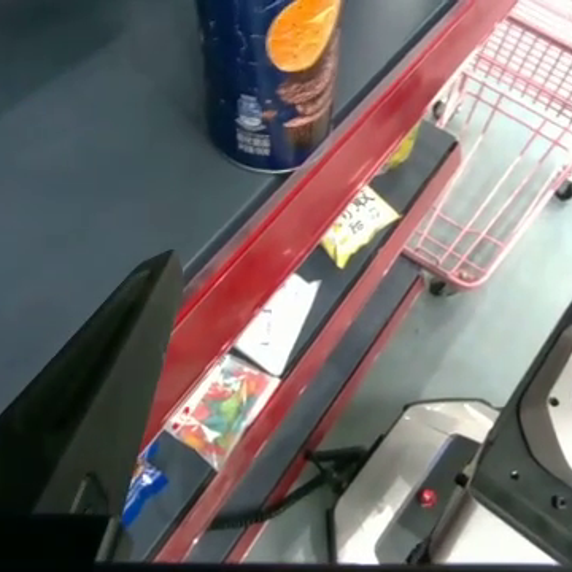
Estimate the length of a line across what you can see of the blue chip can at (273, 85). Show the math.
Actual span ~ 5.8 cm
Endpoints: (207, 85), (334, 85)
Span in pixels = 334 - 207 = 127 px
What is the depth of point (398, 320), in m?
1.216
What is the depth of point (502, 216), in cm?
147.1
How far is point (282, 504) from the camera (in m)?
1.005
